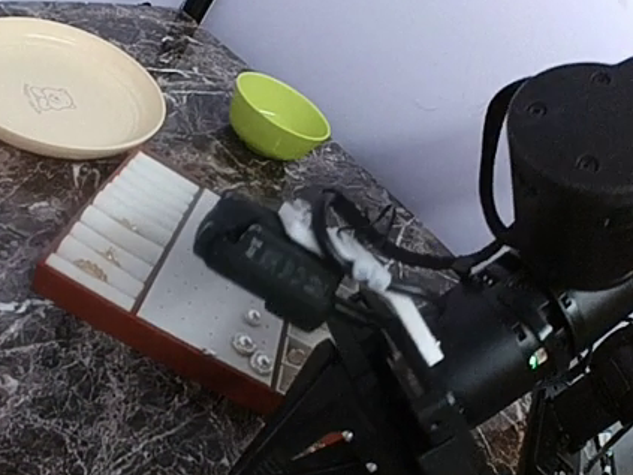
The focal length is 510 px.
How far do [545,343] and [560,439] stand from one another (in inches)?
13.83

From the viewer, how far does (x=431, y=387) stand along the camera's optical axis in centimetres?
16.4

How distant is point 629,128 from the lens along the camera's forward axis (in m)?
0.134

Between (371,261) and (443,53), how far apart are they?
1.823 ft

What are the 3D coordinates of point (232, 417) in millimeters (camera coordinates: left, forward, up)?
(49, 286, -105)

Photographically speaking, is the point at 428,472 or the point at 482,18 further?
the point at 482,18

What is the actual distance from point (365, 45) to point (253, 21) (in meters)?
0.194

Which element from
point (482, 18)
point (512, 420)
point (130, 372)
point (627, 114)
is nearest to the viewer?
point (627, 114)

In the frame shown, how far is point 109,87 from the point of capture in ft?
1.419

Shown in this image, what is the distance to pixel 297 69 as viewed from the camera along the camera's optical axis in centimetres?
74.9

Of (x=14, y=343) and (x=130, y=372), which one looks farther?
(x=130, y=372)

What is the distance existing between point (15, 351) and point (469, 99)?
600 mm

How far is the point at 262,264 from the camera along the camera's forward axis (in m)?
0.168

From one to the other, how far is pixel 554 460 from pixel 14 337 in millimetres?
461

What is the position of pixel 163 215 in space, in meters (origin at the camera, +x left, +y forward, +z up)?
(0.103, 0.338, 0.016)

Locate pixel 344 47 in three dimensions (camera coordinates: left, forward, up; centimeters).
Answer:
(-4.1, 70.6, 27.3)

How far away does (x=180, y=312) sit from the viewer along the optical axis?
0.289 m

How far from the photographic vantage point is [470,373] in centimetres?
18.6

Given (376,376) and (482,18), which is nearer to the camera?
(376,376)

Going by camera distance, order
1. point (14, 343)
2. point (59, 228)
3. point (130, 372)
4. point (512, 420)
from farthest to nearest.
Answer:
point (512, 420) > point (59, 228) > point (130, 372) > point (14, 343)

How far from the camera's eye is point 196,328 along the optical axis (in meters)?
0.286

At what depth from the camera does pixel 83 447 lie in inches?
8.62

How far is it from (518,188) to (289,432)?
12.9 cm
